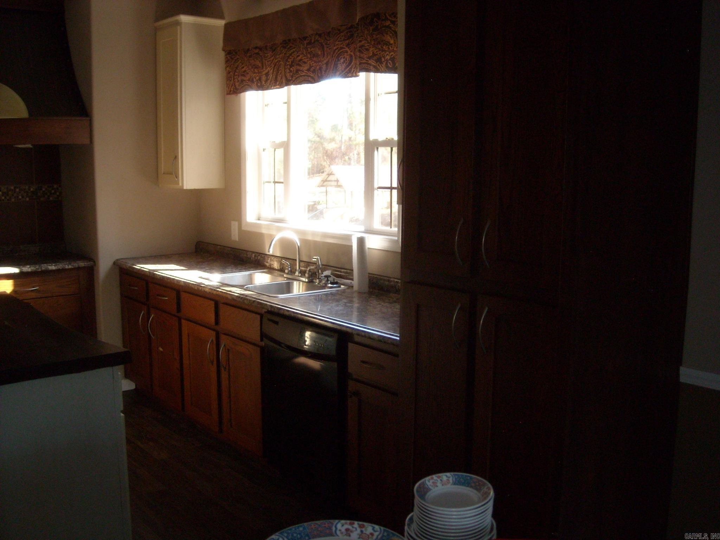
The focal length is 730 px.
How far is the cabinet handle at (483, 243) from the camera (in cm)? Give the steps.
Edge pixels: (489, 219), (487, 267)
Real size ≈ 14.8 cm
Size in the image = sqrt((489 - 487)^2 + (267 - 219)^2) = 48 px
Distance from the camera = focal length * real size / size in the image = 730 * 14.8 / 48 = 225.1 cm
